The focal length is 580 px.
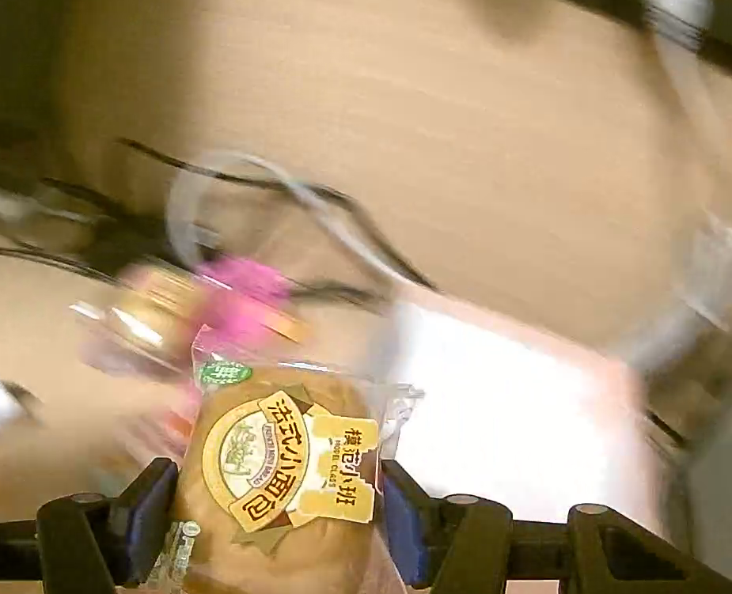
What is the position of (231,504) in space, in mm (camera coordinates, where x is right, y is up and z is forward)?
(-26, -41, 108)

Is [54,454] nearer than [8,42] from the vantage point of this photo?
Yes

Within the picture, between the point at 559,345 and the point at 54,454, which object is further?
the point at 559,345

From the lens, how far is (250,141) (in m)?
0.473

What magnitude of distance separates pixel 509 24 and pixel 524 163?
0.103 m

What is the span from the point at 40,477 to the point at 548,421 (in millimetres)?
336

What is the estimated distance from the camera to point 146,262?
0.459 meters

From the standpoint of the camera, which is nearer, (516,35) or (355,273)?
(516,35)

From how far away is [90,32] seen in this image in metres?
0.464

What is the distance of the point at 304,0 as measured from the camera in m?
0.411

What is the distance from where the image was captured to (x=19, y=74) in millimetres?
343

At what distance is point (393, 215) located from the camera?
0.467 m

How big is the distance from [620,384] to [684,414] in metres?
0.092

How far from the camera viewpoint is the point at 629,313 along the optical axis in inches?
17.33

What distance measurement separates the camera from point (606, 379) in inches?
16.10

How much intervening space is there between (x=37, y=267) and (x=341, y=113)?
0.284 meters

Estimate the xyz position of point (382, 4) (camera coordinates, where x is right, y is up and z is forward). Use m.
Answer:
(0.019, 0.216, 0.399)

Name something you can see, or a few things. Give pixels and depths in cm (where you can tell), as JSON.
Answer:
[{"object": "pink plastic net scoop", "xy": [241, 280]}, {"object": "wooden back panel", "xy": [423, 98], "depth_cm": 42.2}]
